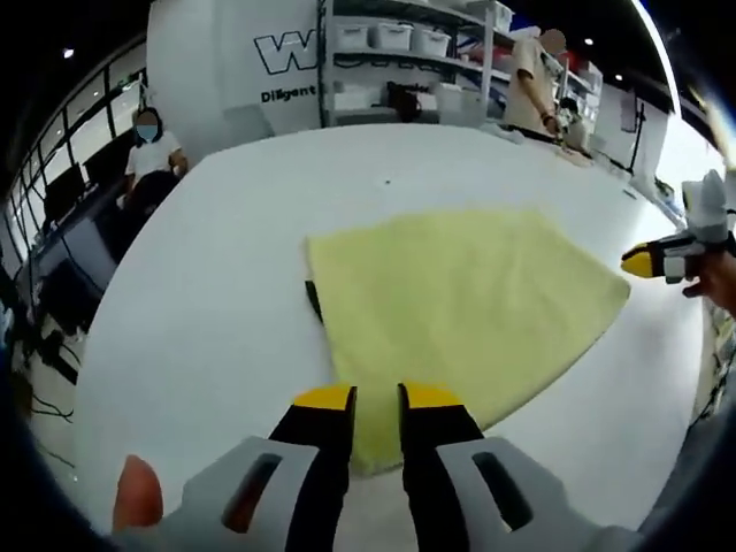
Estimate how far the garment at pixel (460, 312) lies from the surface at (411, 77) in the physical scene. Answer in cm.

282.9 cm.

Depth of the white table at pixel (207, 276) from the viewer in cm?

21.4 cm.

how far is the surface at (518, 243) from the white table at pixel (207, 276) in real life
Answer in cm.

34.8 cm.

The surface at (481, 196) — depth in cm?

34.6 cm.

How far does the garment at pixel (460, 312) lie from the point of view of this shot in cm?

18.2 cm.

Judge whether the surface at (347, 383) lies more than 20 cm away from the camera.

Nope.

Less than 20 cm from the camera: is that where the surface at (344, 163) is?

Nope.

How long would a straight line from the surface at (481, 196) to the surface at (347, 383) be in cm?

33.7 cm.

